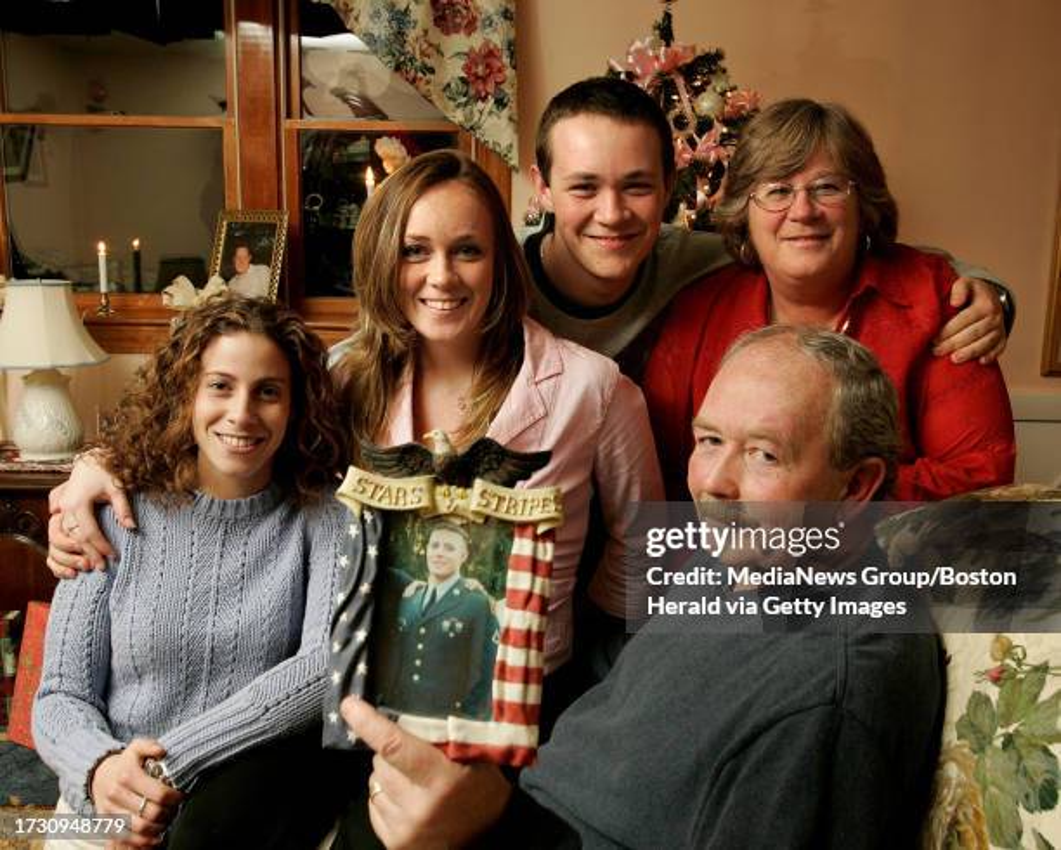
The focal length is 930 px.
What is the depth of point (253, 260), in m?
2.967
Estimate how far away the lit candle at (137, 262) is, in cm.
318.8
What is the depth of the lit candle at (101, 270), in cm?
288.8
